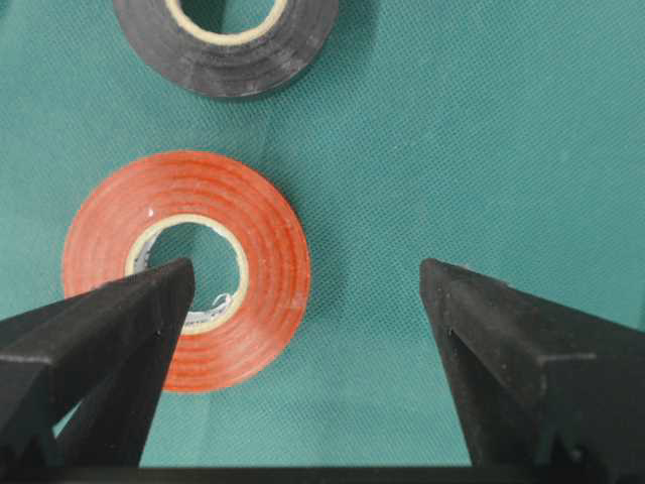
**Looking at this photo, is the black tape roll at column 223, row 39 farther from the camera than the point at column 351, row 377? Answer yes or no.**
no

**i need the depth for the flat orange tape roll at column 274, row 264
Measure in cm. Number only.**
19

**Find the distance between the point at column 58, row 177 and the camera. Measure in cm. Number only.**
20

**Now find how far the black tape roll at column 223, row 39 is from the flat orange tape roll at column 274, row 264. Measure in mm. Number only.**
66

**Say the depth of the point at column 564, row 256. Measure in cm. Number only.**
21

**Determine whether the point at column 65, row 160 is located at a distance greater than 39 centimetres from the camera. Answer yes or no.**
no

